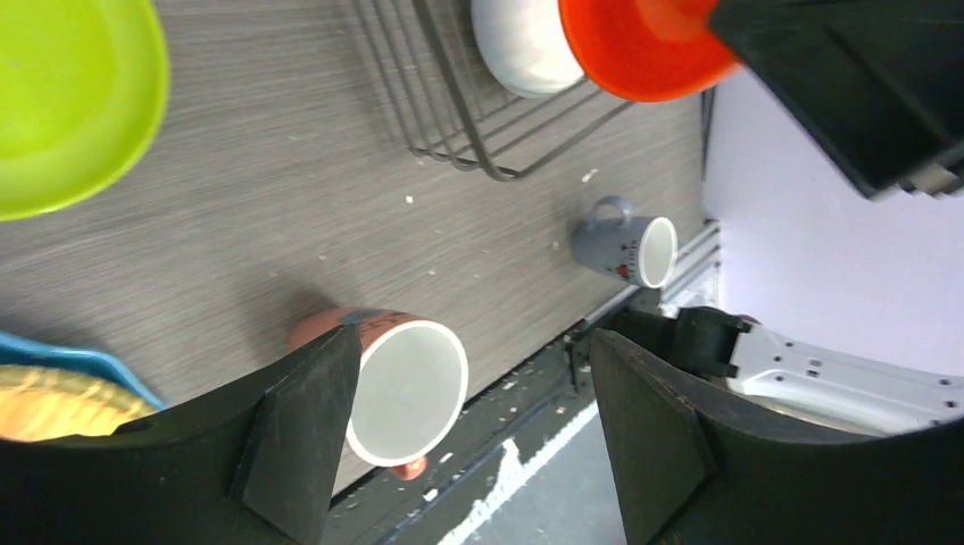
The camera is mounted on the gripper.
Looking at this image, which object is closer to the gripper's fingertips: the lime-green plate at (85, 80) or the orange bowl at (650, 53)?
the orange bowl
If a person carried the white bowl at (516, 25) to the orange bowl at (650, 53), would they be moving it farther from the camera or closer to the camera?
closer
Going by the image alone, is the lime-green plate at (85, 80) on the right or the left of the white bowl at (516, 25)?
left
